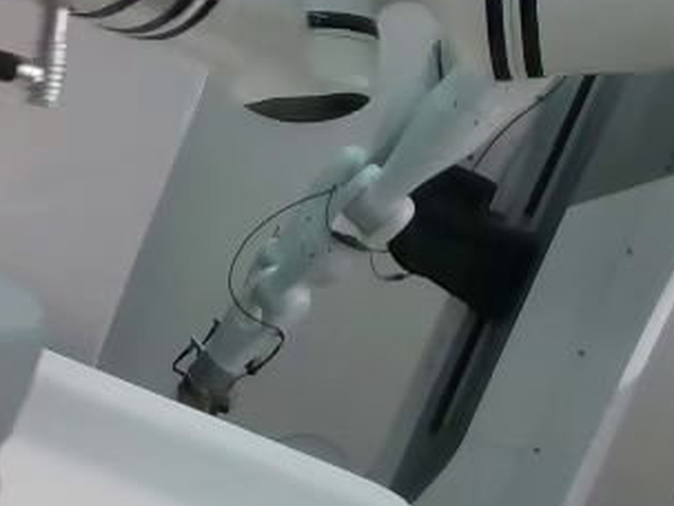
### How much farther off is the spot at pixel x=650, y=398 than the spot at pixel x=384, y=229 in m?
About 0.95 meters.

### please estimate depth for the spot at pixel x=597, y=87
Measure in m.
About 2.05 meters.

### Say the depth of the spot at pixel x=65, y=114. Measure in m.
About 0.81 meters.

### For this image, is the spot at pixel x=495, y=183 less than 1 meter away from the camera? Answer yes or no.
No.

### At what distance from the camera does the spot at pixel x=519, y=456 appear in m?
About 2.09 meters.

### How far does the spot at pixel x=65, y=114 sit from the spot at pixel x=384, y=229 in m?
About 1.17 meters.

### Find the distance between the spot at pixel x=526, y=231 and the camera. Measure in m.
About 2.09 meters.

